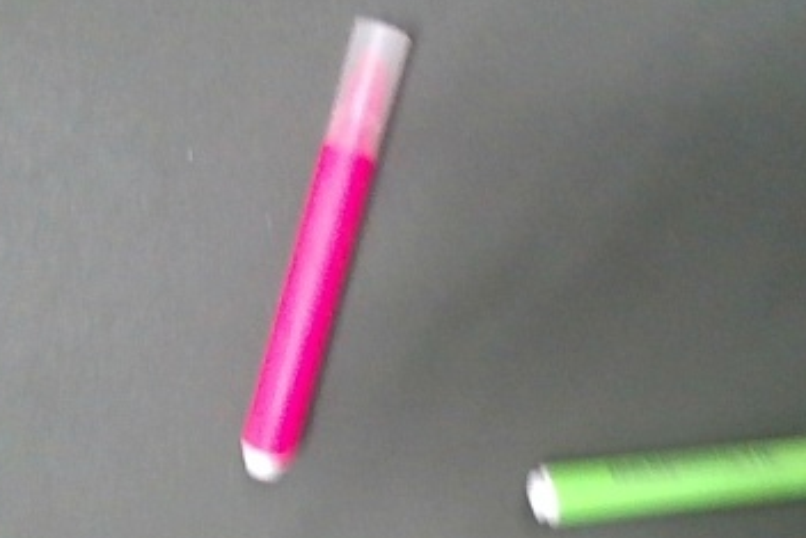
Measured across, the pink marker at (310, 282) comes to 1.8 cm.
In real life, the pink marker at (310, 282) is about 14.3 cm long.
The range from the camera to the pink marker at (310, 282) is 26.3 cm.
